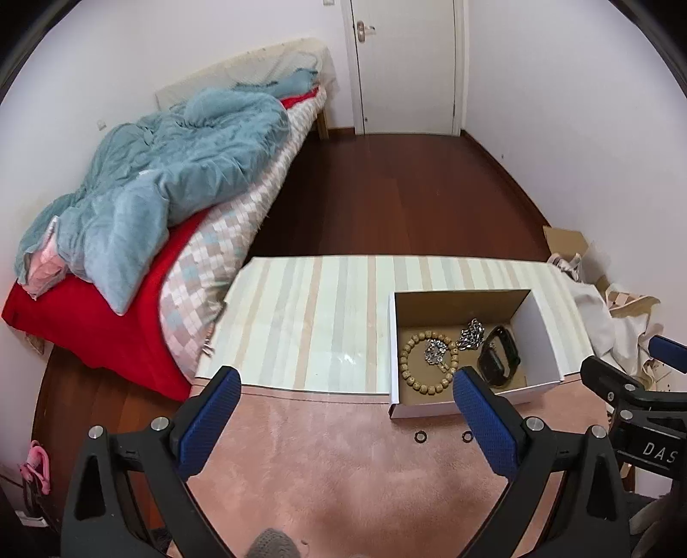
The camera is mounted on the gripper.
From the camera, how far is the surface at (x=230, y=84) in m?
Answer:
roughly 1.51 m
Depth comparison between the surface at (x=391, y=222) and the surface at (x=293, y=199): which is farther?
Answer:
the surface at (x=293, y=199)
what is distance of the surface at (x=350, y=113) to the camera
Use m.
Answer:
roughly 1.87 m
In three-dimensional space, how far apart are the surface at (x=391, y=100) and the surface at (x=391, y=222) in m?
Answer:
roughly 1.40 m
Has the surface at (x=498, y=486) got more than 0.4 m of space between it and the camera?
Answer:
no
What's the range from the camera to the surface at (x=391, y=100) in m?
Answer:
roughly 1.74 m
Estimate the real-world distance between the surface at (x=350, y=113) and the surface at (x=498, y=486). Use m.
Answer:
roughly 2.41 m
